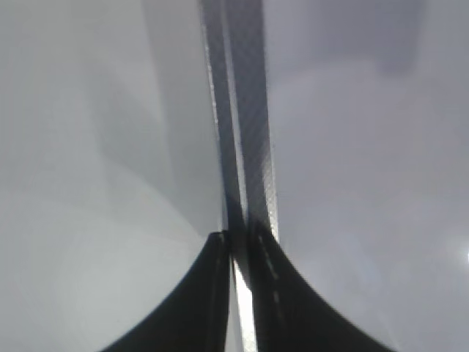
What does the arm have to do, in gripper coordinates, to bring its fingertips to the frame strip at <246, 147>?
0.1 centimetres right, 4.0 centimetres up and 1.0 centimetres forward
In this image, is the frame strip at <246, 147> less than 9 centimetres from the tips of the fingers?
yes
